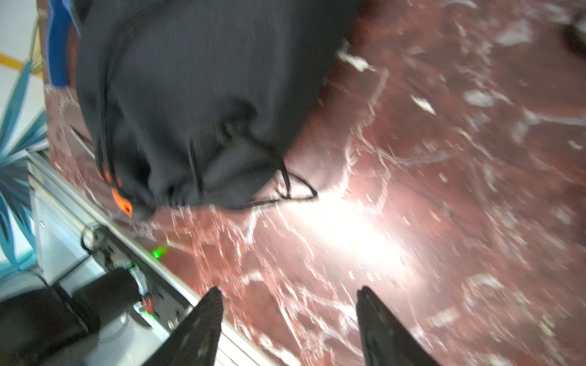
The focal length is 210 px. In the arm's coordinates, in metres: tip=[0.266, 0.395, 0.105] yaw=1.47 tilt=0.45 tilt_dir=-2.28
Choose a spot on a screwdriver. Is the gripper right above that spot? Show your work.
Screwdriver: at (122, 200)
Going straight down, the gripper lands at: (328, 221)
Gap right in the picture ≈ -0.241 m
Gap up in the picture ≈ -0.004 m
Picture right, in the arm's axes = (cos(yaw), sin(yaw)) = (cos(1.47), sin(1.47)) = (0.101, 0.995)
Picture up, in the arm's axes = (-sin(yaw), cos(yaw)) = (-0.995, 0.101)
Move = gap right × picture right + gap up × picture up = -0.241 × (0.101, 0.995) + (-0.004) × (-0.995, 0.101) = (-0.020, -0.240) m
Target = tip + move = (0.266, 0.395) + (-0.020, -0.240) = (0.246, 0.155) m
Distance to move = √((-0.020)² + (-0.240)²) = 0.241 m
Lined up (within 0.02 m)? 0.241 ≥ 0.02, so no
